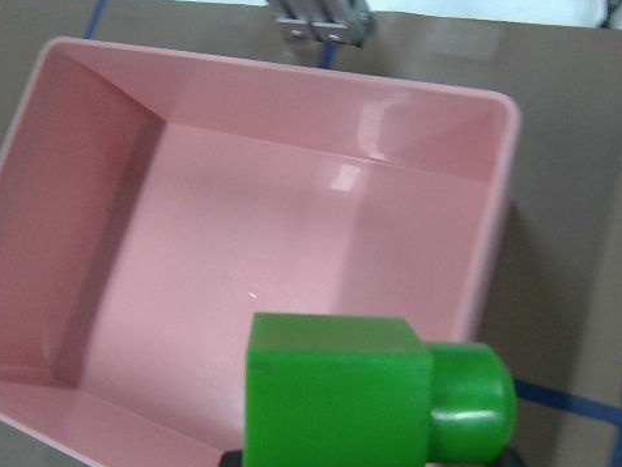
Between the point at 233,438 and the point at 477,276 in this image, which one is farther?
the point at 233,438

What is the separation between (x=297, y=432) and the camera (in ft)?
0.422

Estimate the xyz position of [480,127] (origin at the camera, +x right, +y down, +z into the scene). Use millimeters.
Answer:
(92, -58, 333)

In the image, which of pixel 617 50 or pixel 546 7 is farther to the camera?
pixel 546 7

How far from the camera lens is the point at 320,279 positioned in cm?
41.4

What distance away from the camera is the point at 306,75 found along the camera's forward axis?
34.6cm

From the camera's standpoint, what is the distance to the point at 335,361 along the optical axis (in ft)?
0.419

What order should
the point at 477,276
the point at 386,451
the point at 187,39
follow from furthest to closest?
1. the point at 187,39
2. the point at 477,276
3. the point at 386,451

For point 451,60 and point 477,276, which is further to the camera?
point 451,60

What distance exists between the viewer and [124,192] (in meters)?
0.494

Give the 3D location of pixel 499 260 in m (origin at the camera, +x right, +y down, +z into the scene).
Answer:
(0.118, 0.017, 0.377)

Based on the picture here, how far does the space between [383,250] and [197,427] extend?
0.576 ft

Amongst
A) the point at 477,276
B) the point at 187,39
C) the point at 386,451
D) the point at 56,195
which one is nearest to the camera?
the point at 386,451

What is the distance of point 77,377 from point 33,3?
0.377 metres

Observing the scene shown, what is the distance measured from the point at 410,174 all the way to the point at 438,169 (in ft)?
0.065

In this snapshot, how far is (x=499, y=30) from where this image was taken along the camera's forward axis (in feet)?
1.384

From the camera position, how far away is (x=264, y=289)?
0.427 m

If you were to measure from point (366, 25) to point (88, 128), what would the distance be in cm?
22.0

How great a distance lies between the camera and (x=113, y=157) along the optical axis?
48.9cm

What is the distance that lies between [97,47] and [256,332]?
0.328 m

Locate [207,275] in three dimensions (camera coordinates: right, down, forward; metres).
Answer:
(-0.076, 0.031, 0.446)

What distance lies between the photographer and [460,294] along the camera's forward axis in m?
0.377

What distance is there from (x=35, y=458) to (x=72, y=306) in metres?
0.117
